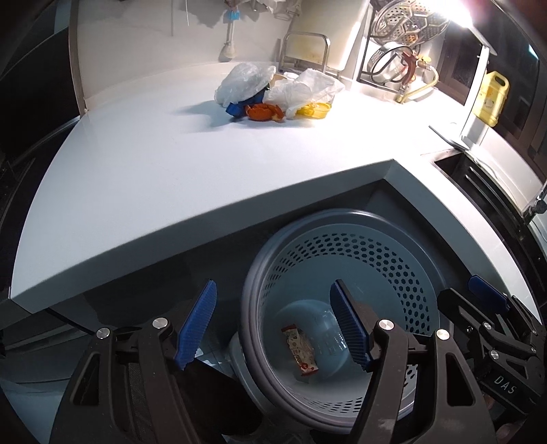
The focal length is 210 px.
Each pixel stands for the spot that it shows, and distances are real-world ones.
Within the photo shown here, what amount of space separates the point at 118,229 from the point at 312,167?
183mm

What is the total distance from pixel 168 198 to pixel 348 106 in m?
0.418

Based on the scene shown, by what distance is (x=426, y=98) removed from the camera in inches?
20.72

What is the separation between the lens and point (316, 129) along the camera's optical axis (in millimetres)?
264

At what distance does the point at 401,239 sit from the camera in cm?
25.6

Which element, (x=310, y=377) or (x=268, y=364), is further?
(x=310, y=377)

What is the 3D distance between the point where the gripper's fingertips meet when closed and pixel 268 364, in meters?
0.080

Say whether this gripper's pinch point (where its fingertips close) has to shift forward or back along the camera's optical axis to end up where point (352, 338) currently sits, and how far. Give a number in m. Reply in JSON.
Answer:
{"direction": "back", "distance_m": 0.052}

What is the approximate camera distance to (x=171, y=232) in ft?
0.466

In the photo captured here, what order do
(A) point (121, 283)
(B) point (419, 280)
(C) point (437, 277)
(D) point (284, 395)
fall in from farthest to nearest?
(B) point (419, 280)
(C) point (437, 277)
(A) point (121, 283)
(D) point (284, 395)

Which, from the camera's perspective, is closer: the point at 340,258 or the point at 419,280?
the point at 419,280

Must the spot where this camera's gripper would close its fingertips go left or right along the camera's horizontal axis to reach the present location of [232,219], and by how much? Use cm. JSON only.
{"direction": "left", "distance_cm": 3.3}

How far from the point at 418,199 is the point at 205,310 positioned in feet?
0.926

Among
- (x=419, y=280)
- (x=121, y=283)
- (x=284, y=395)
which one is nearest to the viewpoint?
(x=284, y=395)

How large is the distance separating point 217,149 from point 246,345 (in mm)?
192

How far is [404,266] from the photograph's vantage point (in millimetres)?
267

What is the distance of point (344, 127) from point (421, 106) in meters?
0.625

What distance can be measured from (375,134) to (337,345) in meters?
0.392

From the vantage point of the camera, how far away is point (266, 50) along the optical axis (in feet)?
1.734

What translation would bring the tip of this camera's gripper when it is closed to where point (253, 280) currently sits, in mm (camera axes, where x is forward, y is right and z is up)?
(63, -19, -15)

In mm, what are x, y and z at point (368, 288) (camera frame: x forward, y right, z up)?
(335, 168, -107)

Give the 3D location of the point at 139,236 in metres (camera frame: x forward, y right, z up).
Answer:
(0.128, -0.096, -0.006)

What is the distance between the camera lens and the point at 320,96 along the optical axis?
0.255m

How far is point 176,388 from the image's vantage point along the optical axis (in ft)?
0.147

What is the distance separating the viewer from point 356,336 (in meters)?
0.074

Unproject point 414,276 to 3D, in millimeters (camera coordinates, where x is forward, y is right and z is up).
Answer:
(254, 208, -71)

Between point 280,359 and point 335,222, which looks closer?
point 335,222
